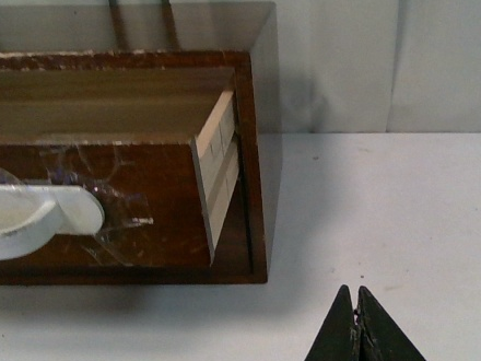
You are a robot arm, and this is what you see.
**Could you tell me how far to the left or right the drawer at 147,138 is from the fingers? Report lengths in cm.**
8.4 to the left

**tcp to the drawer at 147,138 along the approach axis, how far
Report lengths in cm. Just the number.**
11.8

